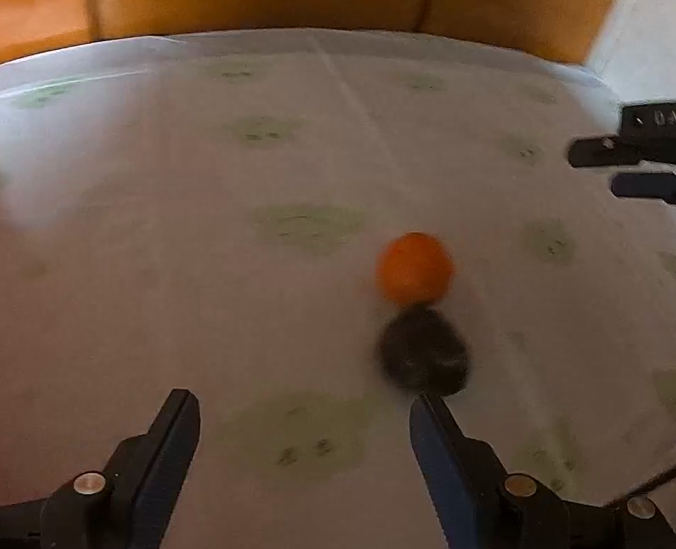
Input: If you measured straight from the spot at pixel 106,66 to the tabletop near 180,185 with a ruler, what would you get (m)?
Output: 0.189 m
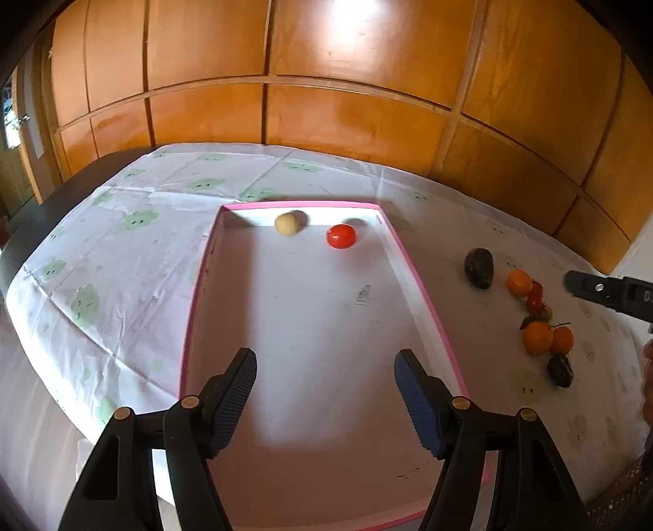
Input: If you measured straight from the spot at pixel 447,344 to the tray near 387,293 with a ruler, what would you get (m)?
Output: 0.082 m
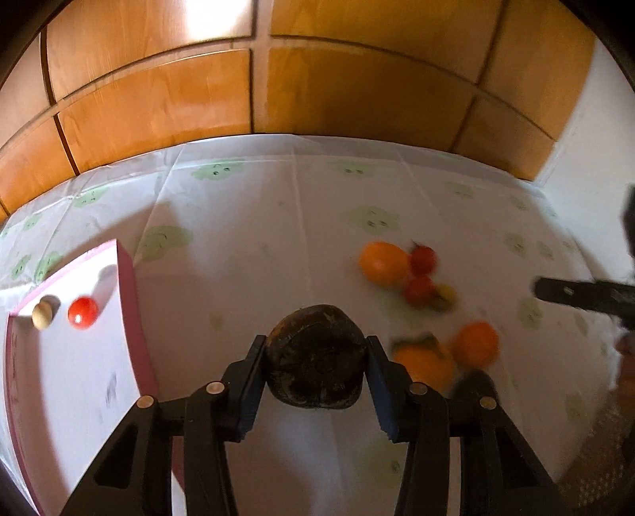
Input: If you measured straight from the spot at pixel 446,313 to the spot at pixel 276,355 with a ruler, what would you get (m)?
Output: 0.165 m
